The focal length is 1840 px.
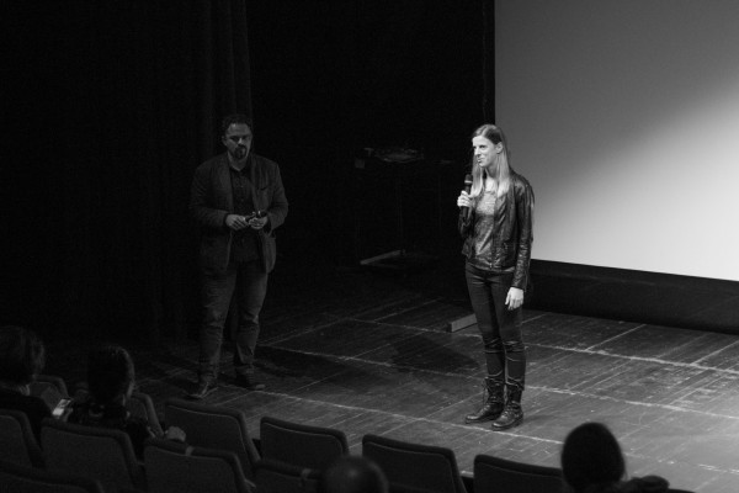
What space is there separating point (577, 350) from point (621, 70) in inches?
70.7

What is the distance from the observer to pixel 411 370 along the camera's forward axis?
33.6 feet

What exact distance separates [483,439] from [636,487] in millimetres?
4132

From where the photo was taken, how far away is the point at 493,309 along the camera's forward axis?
869 centimetres

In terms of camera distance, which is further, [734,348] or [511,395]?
[734,348]

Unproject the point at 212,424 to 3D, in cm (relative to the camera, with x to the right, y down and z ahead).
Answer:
(-56, 63, 656)

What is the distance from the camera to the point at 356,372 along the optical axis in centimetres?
1024

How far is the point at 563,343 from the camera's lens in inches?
429

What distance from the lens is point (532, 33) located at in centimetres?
1173

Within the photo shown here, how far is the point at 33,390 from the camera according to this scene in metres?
7.72

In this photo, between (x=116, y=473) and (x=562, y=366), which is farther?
(x=562, y=366)

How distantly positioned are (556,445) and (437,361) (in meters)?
2.17

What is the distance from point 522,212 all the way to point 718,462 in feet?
4.76

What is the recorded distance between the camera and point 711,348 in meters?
10.6

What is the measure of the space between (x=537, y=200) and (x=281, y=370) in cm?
242

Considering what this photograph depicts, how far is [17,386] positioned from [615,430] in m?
3.22

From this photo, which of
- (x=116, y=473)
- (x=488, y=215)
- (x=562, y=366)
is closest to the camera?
(x=116, y=473)

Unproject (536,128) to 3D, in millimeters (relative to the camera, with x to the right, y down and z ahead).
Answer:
(1072, -756, 11810)

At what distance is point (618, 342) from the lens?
1087 cm

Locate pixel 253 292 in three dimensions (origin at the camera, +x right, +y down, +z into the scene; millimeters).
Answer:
(-614, 244, 9695)

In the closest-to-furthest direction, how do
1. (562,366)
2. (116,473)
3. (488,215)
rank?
(116,473) → (488,215) → (562,366)

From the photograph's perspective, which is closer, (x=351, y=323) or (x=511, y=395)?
(x=511, y=395)

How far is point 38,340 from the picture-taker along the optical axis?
6577mm
